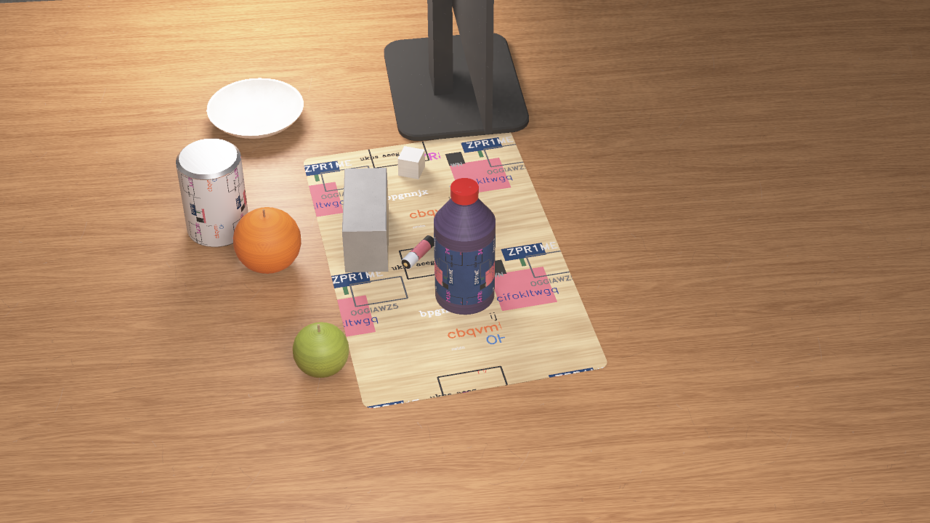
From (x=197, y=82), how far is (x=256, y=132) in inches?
5.78

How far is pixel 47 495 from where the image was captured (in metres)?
1.50

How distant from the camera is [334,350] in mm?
1587

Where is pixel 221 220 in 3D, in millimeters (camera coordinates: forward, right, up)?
(1744, -281, 47)

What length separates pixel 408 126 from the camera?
1930 millimetres

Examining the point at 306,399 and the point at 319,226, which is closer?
the point at 306,399

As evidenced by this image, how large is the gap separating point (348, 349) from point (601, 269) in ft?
1.06

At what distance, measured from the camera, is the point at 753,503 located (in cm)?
149.2

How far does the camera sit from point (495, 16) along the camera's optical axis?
84.12 inches

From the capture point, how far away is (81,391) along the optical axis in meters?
1.61

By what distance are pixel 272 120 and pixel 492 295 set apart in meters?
0.43

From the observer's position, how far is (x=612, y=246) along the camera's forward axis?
177.5 cm

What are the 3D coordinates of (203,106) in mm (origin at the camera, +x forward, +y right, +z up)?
(1980, -343, 203)

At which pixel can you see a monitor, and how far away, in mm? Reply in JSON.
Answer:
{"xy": [445, 81], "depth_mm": 1968}

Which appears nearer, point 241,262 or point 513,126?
point 241,262

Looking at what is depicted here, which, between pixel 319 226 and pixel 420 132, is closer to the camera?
pixel 319 226

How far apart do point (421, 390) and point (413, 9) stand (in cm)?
73.6

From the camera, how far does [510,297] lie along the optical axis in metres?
1.71

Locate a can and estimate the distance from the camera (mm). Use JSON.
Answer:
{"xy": [211, 190], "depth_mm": 1712}
